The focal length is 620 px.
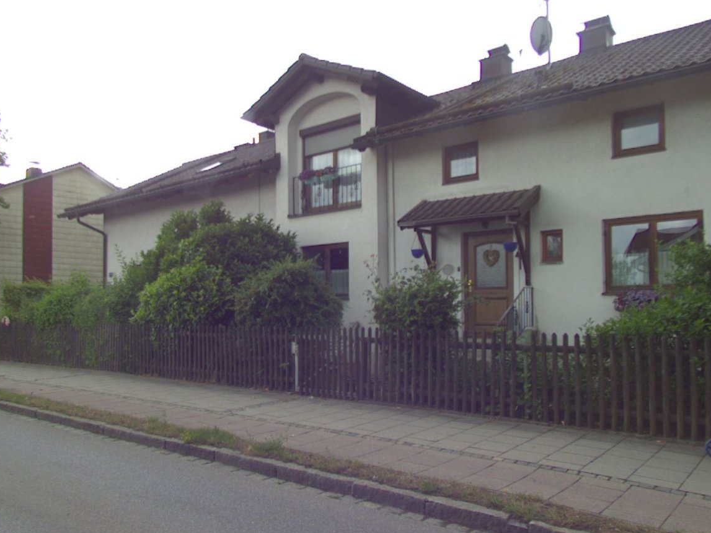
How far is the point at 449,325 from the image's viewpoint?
27.2ft

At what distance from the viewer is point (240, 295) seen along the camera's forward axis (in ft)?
39.6

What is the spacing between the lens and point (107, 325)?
12.5m

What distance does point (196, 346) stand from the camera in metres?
10.8

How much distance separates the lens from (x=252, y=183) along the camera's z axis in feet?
53.8

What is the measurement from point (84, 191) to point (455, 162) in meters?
24.2

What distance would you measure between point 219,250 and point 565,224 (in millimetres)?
6619

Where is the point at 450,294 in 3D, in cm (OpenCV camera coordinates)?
(125, 36, 848)

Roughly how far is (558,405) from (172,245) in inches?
343

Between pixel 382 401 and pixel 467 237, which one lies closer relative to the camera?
pixel 382 401

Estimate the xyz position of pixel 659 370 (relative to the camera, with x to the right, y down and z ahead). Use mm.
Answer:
(3036, 1028, 6634)

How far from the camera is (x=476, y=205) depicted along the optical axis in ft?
39.3

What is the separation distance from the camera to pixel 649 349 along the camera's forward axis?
668 cm

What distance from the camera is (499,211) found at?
11.3m

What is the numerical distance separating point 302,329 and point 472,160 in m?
5.23

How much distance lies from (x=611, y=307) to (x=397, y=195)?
4821mm

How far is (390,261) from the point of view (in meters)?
13.7

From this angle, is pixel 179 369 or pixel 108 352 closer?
pixel 179 369

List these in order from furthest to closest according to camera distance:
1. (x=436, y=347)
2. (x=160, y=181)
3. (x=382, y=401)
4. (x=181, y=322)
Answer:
(x=160, y=181), (x=181, y=322), (x=382, y=401), (x=436, y=347)

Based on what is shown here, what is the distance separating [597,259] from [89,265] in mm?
26780

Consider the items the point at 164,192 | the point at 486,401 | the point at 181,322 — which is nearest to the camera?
the point at 486,401

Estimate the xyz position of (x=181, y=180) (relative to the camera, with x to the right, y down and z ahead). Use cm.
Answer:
(-534, -259, 1865)
